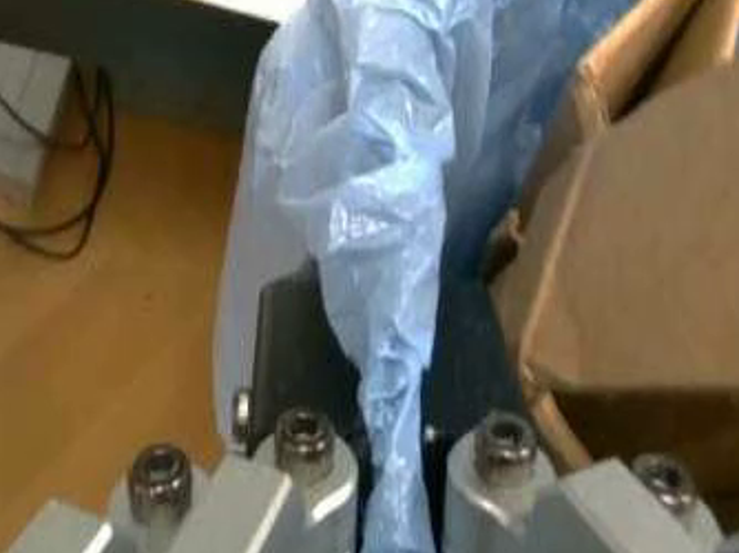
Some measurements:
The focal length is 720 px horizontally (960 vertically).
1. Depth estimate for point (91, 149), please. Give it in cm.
Around 107.5 cm
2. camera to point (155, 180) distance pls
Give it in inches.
Around 43.5 in
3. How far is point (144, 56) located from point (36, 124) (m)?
Around 0.868 m
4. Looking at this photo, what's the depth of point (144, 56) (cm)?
Around 24.0 cm
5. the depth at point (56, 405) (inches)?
Around 35.5 in
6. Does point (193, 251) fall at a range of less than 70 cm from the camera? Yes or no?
No
